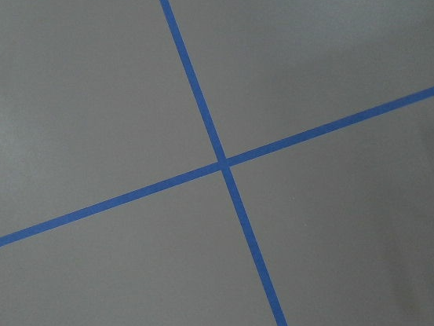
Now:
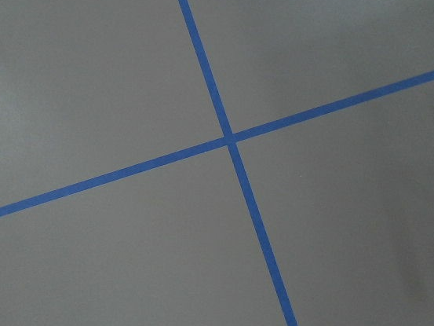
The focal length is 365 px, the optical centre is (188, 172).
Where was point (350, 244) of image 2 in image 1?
[344, 264]
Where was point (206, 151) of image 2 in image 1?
[200, 176]
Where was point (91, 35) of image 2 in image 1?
[87, 67]
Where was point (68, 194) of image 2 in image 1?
[68, 222]
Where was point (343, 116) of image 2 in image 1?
[333, 139]
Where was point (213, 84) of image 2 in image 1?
[206, 111]
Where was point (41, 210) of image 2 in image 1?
[42, 238]
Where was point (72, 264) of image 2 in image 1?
[73, 290]
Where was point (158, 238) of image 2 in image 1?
[156, 263]
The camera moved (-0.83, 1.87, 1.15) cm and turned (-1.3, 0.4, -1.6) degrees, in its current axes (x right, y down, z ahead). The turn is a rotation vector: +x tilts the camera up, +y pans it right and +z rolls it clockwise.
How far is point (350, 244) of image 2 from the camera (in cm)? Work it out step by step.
Match in image 1: (344, 264)
Lens distortion: small
Corrected for the turn = (344, 264) rotated by (1.3, -0.4, 1.6) degrees = (338, 259)
Disparity in y = 259 - 244 = 15 px
Pixels from centre = 259 - 172 = 87 px
Depth = (focal length × move down - pixels from centre × move ahead) / disparity = (365 × 1.87 - 87 × 1.15) / 15 = (682.55 - 100.05) / 15 = 582.5 / 15 = 38.8 cm
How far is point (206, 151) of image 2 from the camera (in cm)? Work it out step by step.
Match in image 1: (200, 176)
Lens distortion: small
Corrected for the turn = (200, 176) rotated by (1.3, -0.4, 1.6) degrees = (197, 168)
Disparity in y = 168 - 151 = 17 px
Pixels from centre = 168 - 172 = -4 px
Depth = (focal length × move down - pixels from centre × move ahead) / disparity = (365 × 1.87 - (-4) × 1.15) / 17 = (682.55 - (-4.6)) / 17 = 687.15 / 17 = 40.4 cm
